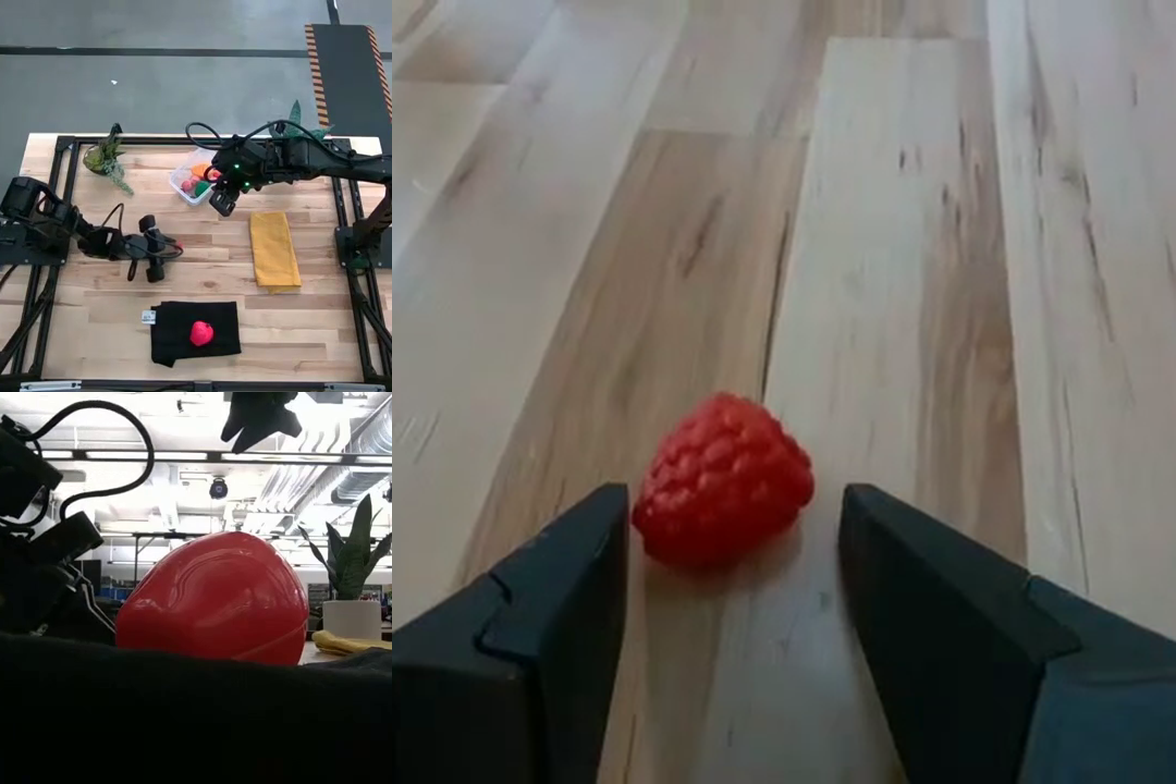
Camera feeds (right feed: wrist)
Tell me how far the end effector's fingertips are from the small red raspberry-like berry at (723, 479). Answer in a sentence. From the fingertips, the distance to the small red raspberry-like berry at (723, 479) comes to 1.0 centimeters.
